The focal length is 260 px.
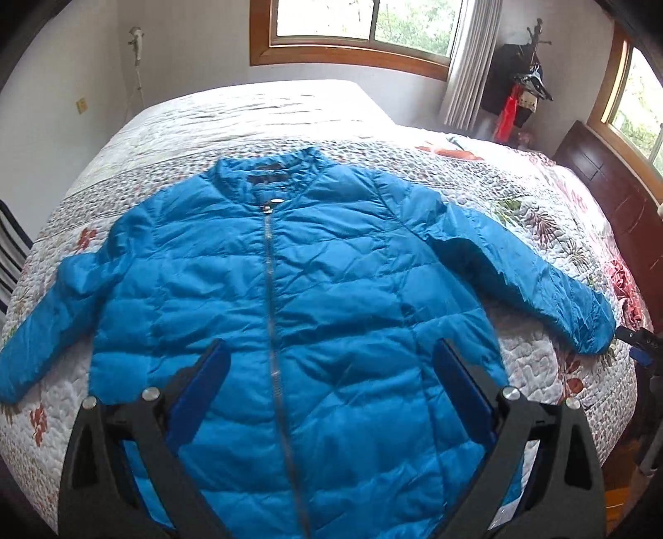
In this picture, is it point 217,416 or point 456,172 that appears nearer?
point 217,416

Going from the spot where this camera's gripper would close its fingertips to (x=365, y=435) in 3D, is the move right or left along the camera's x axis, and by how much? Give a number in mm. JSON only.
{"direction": "right", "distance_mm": 27}

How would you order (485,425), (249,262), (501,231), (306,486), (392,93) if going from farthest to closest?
(392,93) > (501,231) > (249,262) > (306,486) > (485,425)

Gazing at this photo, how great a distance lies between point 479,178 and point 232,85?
164.1cm

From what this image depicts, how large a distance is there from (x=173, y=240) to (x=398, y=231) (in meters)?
0.298

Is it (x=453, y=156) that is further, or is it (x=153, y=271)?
(x=453, y=156)

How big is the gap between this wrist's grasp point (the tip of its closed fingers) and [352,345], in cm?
10.3

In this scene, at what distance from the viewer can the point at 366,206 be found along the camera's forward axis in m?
0.346

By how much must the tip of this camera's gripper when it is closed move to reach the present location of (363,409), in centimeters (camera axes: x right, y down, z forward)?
(2.6, 8.0, 6.1)

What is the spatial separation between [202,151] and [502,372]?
653 mm

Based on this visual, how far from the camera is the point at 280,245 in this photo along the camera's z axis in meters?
0.298

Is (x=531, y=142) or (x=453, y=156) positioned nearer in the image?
(x=453, y=156)

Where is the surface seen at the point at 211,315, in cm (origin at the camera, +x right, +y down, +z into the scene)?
(-12.3, 4.2, 23.6)

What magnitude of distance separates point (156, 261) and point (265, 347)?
0.610ft

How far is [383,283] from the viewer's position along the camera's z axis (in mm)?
271

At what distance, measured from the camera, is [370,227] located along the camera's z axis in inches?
12.75

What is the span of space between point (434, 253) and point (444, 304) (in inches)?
2.92

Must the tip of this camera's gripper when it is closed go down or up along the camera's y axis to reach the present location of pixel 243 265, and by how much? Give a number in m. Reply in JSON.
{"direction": "up", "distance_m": 0.043}

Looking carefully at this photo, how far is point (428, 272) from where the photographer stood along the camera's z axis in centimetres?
28.4

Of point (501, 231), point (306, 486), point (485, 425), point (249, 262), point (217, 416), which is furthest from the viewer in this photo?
point (501, 231)

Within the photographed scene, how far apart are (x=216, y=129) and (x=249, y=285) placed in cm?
51.8

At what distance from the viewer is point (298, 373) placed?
21.0 centimetres

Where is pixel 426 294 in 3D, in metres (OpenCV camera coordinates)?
(0.102, 0.023, 0.264)

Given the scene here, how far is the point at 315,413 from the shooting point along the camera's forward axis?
0.189 meters

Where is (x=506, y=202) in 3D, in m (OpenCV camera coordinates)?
(0.399, -0.162, 0.468)

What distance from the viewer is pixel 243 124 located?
554 mm

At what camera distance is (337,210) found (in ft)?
1.113
